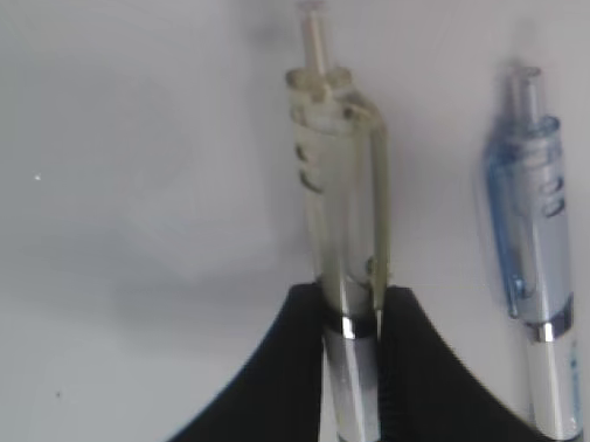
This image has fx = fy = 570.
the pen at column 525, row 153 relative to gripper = 36mm to the right / 34mm up / 14mm forward
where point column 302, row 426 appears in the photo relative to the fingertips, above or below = below
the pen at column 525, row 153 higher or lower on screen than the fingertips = higher
